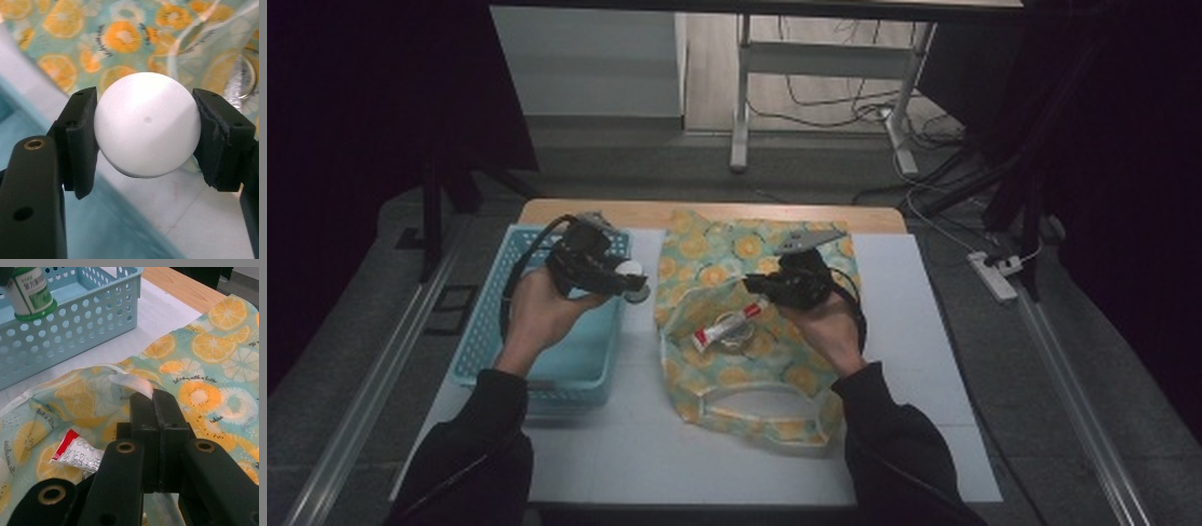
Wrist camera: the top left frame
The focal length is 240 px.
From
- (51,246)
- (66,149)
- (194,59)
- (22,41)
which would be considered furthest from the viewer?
(22,41)

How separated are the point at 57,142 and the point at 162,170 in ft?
0.115

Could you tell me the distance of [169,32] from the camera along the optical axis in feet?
0.952

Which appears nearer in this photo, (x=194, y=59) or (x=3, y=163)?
(x=194, y=59)

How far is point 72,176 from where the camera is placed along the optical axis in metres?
0.074

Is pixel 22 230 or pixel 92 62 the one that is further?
pixel 92 62

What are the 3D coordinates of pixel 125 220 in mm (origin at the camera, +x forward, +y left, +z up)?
(211, 3, -82)

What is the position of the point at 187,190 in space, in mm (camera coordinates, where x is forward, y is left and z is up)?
(231, -57, -60)

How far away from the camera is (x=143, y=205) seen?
0.736ft

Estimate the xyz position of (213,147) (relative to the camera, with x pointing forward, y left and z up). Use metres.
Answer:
(0.074, -0.026, -0.006)

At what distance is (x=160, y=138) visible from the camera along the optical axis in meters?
0.077

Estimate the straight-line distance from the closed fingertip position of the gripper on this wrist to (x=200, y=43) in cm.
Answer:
11.6

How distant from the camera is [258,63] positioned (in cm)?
28.5

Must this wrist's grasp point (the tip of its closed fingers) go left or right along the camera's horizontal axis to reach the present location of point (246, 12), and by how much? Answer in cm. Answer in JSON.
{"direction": "right", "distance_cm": 7.9}

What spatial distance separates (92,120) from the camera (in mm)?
84

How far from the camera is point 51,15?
0.261 m

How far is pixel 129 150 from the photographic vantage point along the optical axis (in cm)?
7.6

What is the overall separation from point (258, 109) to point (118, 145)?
0.242m

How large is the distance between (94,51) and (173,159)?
0.746ft

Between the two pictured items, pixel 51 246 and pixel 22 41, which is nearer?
pixel 51 246

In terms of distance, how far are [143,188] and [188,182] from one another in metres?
0.045

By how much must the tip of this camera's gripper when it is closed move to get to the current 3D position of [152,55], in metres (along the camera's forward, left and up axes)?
(0.170, -0.023, 0.083)

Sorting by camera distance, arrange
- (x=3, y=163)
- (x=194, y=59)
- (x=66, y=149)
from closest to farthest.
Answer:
1. (x=66, y=149)
2. (x=194, y=59)
3. (x=3, y=163)

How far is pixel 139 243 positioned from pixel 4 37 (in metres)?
0.272

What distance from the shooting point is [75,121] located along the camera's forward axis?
7.2cm

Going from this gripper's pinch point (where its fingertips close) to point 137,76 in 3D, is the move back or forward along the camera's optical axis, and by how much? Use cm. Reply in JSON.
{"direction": "back", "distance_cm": 2.1}

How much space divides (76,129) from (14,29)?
247 millimetres
